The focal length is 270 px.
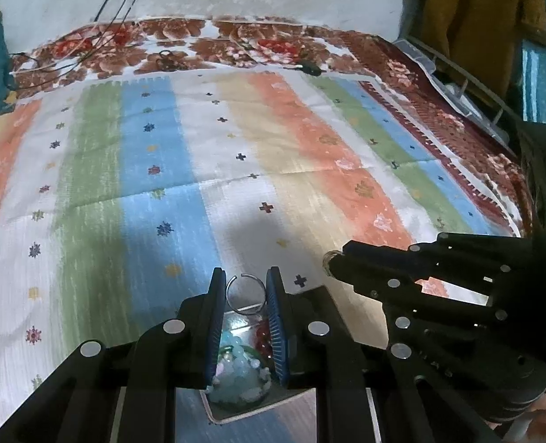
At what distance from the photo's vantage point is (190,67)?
0.617 meters

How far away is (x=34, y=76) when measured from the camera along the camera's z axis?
46.2 cm

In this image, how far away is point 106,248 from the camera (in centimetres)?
28.7

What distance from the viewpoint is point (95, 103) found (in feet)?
1.473

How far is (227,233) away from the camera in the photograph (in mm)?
343

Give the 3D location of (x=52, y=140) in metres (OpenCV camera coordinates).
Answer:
(-0.406, -0.150, 0.365)

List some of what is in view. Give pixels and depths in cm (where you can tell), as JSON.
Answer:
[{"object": "shiny jewelry box", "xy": [241, 414], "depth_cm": 20.8}, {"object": "thin silver ring", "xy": [245, 294]}, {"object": "striped cloth", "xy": [196, 184], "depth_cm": 37.8}]

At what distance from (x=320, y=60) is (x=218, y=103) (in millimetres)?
483

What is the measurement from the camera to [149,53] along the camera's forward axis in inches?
24.13

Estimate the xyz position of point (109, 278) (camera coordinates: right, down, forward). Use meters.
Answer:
(-0.185, 0.067, 0.267)

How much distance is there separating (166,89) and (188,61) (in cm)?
17.6

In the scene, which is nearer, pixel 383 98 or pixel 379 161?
pixel 379 161

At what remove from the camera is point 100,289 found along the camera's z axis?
25.5cm

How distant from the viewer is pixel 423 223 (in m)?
0.442

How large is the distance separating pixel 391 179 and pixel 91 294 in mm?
528

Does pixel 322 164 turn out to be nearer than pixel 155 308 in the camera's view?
No

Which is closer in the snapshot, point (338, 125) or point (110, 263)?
point (110, 263)

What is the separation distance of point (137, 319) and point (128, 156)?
267 millimetres
